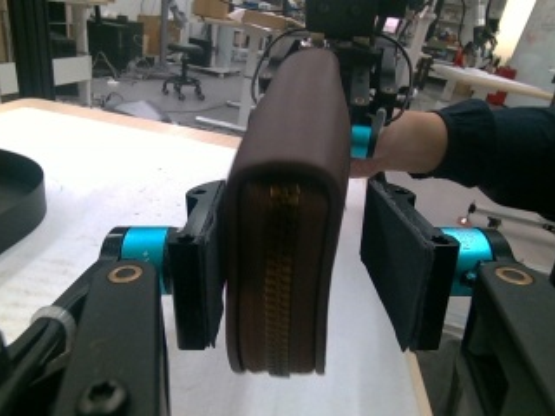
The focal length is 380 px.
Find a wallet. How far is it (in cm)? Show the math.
Location: (287, 215)
Endpoints: (224, 203), (341, 218)
Apparent span = √((341 − 224)² + (218 − 203)²) = 118 px
Actual span ≈ 2.7 cm
Distance = focal length × actual span ÷ apparent span = 380 × 2.7 ÷ 118 = 8.7 cm
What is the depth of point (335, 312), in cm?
26.4
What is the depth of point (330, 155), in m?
0.087
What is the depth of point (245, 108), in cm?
269.8
